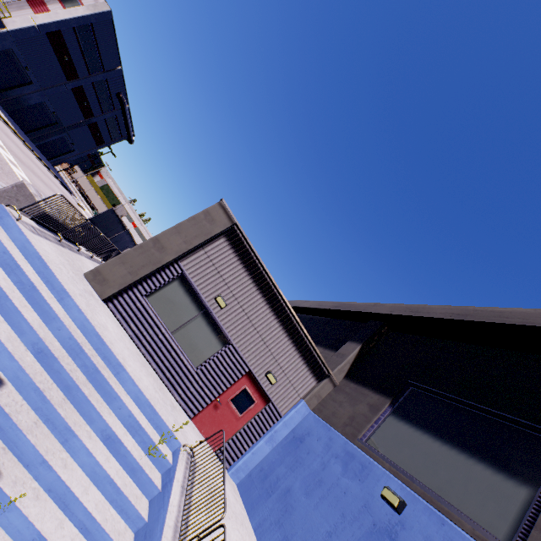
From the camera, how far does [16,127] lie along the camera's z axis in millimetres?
32938

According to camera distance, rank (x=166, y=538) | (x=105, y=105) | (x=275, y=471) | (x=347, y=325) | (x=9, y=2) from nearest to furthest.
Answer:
(x=166, y=538), (x=275, y=471), (x=347, y=325), (x=9, y=2), (x=105, y=105)

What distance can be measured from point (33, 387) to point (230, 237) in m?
6.89

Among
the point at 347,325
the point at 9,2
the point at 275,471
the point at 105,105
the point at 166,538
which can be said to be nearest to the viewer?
the point at 166,538

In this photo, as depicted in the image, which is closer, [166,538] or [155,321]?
[166,538]

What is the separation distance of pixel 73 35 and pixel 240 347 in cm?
4009

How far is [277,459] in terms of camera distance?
9.16 m

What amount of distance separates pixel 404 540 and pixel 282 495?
3522mm

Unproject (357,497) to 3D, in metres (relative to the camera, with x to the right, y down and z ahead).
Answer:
(2.14, 5.59, 6.67)

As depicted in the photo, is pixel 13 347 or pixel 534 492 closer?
pixel 13 347

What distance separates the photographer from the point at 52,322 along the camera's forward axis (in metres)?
5.30

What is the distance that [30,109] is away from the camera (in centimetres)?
3506

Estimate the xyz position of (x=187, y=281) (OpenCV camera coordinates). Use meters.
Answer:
(-2.91, 0.37, 9.45)

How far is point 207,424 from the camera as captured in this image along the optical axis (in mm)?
9289

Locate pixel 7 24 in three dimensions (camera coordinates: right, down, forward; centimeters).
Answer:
(-2493, -2333, 2561)

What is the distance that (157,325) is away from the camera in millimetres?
8898

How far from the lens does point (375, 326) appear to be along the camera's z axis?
1219cm

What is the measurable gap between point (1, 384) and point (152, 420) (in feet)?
10.1

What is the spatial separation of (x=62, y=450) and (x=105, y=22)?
4267 centimetres

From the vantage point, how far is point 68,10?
27578 millimetres

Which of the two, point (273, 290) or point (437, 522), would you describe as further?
point (273, 290)

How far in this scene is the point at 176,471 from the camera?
18.3 feet

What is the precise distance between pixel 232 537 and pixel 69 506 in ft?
12.7
